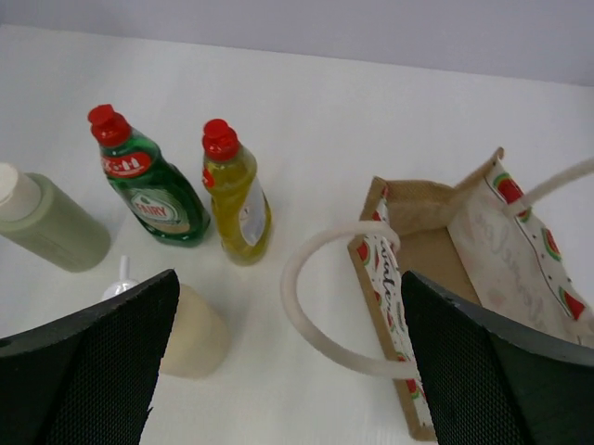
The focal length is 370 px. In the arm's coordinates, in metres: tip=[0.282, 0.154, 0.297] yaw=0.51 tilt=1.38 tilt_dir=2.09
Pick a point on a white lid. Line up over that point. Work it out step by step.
White lid: at (19, 190)
Going straight down, the gripper lands at: (293, 324)
Error right in the picture ≈ -0.257 m
Error up in the picture ≈ 0.135 m
Picture right, in the arm's axes = (cos(yaw), sin(yaw)) = (cos(0.51), sin(0.51)) = (0.873, 0.488)
Picture up, in the arm's axes = (-sin(yaw), cos(yaw)) = (-0.488, 0.873)
Move = error right · picture right + error up · picture up = -0.257 · (0.873, 0.488) + 0.135 · (-0.488, 0.873) = (-0.290, -0.008) m
New position = tip + move = (0.282, 0.154) + (-0.290, -0.008) = (-0.008, 0.146) m
Distance to move = √((-0.290)² + (-0.008)²) = 0.290 m
Lined up to begin with (within 0.02 m)? 0.290 ≥ 0.02, so no
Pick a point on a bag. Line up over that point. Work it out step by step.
Bag: at (467, 234)
Going straight down, the gripper lands at: (293, 324)
Error right in the picture ≈ 0.194 m
Error up in the picture ≈ 0.140 m
Picture right, in the arm's axes = (cos(yaw), sin(yaw)) = (cos(0.51), sin(0.51)) = (0.873, 0.488)
Picture up, in the arm's axes = (-sin(yaw), cos(yaw)) = (-0.488, 0.873)
Move = error right · picture right + error up · picture up = 0.194 · (0.873, 0.488) + 0.140 · (-0.488, 0.873) = (0.101, 0.217) m
New position = tip + move = (0.282, 0.154) + (0.101, 0.217) = (0.383, 0.371) m
Distance to move = √(0.101² + 0.217²) = 0.239 m
Lined up to begin with (within 0.02 m)? 0.239 ≥ 0.02, so no
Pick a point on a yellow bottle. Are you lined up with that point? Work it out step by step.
Yellow bottle: at (242, 213)
Going straight down, the gripper lands at: (293, 324)
Error right in the picture ≈ -0.054 m
Error up in the picture ≈ 0.131 m
Picture right, in the arm's axes = (cos(yaw), sin(yaw)) = (cos(0.51), sin(0.51)) = (0.873, 0.488)
Picture up, in the arm's axes = (-sin(yaw), cos(yaw)) = (-0.488, 0.873)
Move = error right · picture right + error up · picture up = -0.054 · (0.873, 0.488) + 0.131 · (-0.488, 0.873) = (-0.111, 0.088) m
New position = tip + move = (0.282, 0.154) + (-0.111, 0.088) = (0.171, 0.242) m
Distance to move = √((-0.111)² + 0.088²) = 0.142 m
Lined up (within 0.02 m)? 0.142 ≥ 0.02, so no
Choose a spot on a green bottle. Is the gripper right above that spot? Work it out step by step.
Green bottle: at (160, 195)
Going straight down, the gripper lands at: (293, 324)
Error right in the picture ≈ -0.139 m
Error up in the picture ≈ 0.151 m
Picture right, in the arm's axes = (cos(yaw), sin(yaw)) = (cos(0.51), sin(0.51)) = (0.873, 0.488)
Picture up, in the arm's axes = (-sin(yaw), cos(yaw)) = (-0.488, 0.873)
Move = error right · picture right + error up · picture up = -0.139 · (0.873, 0.488) + 0.151 · (-0.488, 0.873) = (-0.195, 0.064) m
New position = tip + move = (0.282, 0.154) + (-0.195, 0.064) = (0.087, 0.218) m
Distance to move = √((-0.195)² + 0.064²) = 0.205 m
Lined up (within 0.02 m)? 0.205 ≥ 0.02, so no
